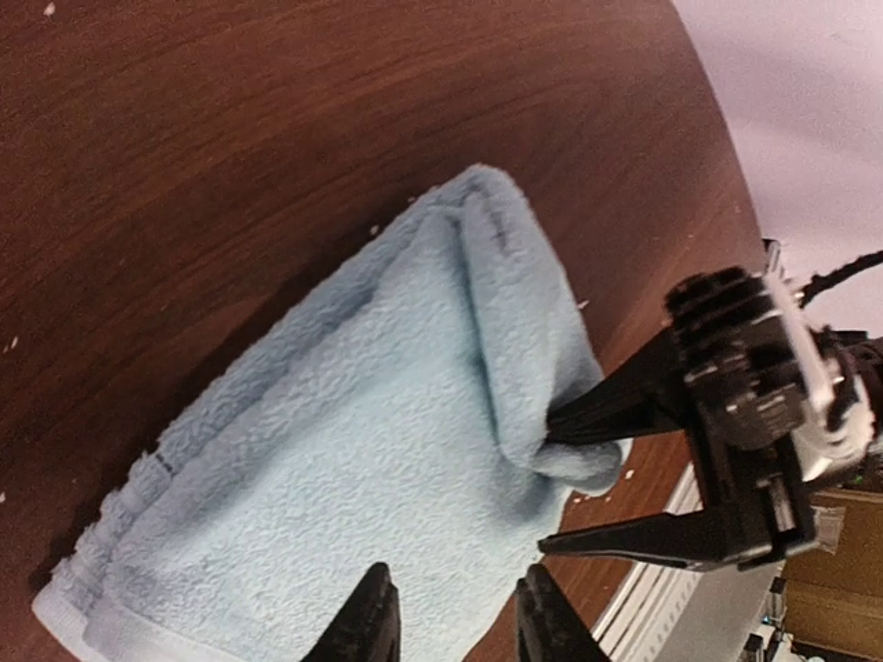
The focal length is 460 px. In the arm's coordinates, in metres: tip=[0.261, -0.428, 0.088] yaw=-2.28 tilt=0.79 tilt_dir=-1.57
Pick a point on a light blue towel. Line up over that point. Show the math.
Light blue towel: at (375, 430)
Spot straight below the gripper: (338, 510)
Error right in the image ≈ 0.013 m
Error up in the image ≈ 0.027 m
Image right, in the arm's axes = (cos(yaw), sin(yaw)) = (cos(-2.28), sin(-2.28)) = (-0.651, -0.759)
Image up, in the arm's axes = (-sin(yaw), cos(yaw)) = (0.759, -0.651)
Move = error right * image right + error up * image up = 0.013 * (-0.651, -0.759) + 0.027 * (0.759, -0.651) = (0.012, -0.027) m
New position = tip + move = (0.261, -0.428) + (0.012, -0.027) = (0.273, -0.455) m
Length of the move = sqrt(0.012^2 + (-0.027)^2) = 0.030 m
Lined up before the move (within 0.02 m)? 0.030 >= 0.02, so no
